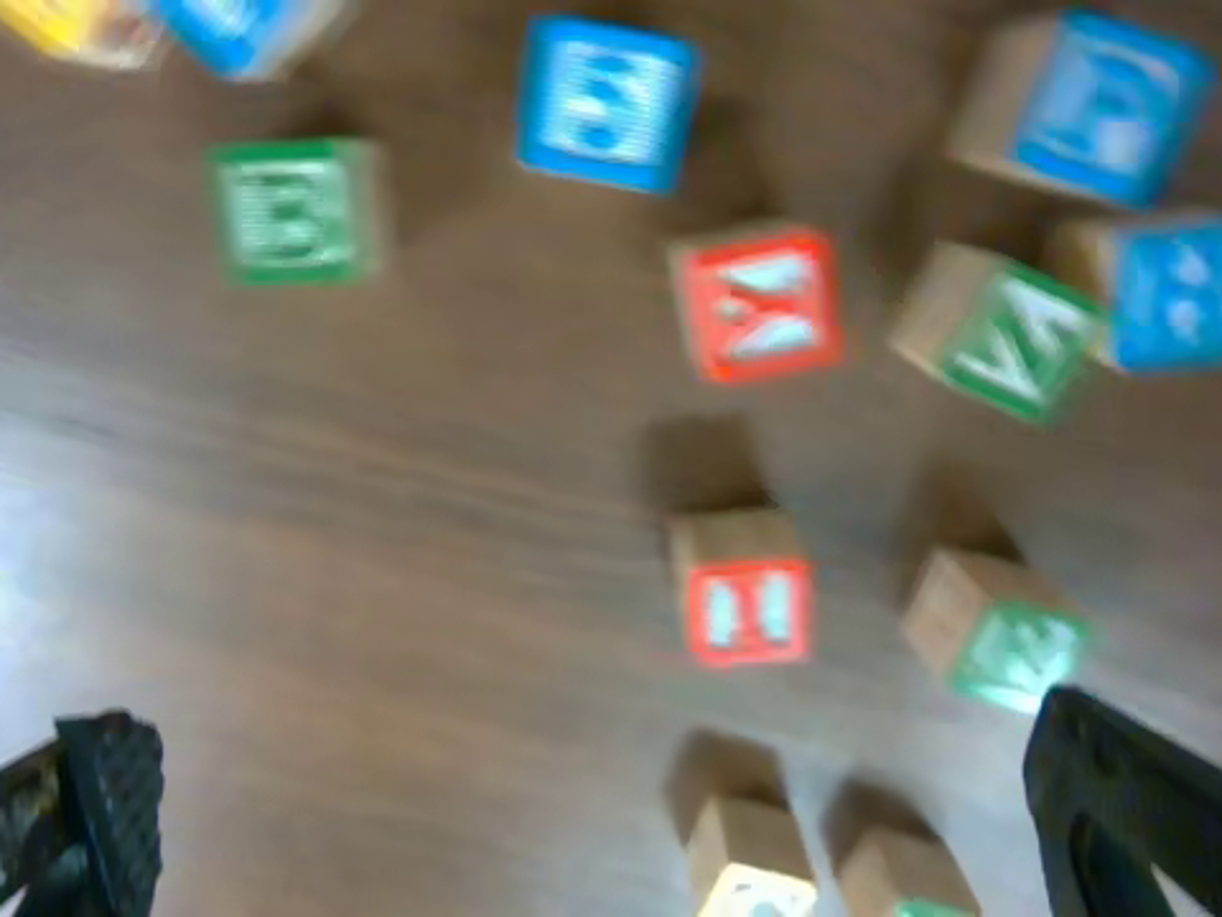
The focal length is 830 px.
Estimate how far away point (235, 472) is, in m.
0.237
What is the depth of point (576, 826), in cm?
28.2
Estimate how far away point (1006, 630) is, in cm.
21.7
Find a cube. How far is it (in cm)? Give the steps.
Pixel: (609, 75)
Edges: (522, 88), (687, 119)
Span in pixels = sqrt((687 - 522)^2 + (119 - 88)^2) = 168 px
Real span ≈ 3.5 cm
Distance from the camera = focal length * real span / span in pixels = 830 * 3.5 / 168 = 17.3 cm
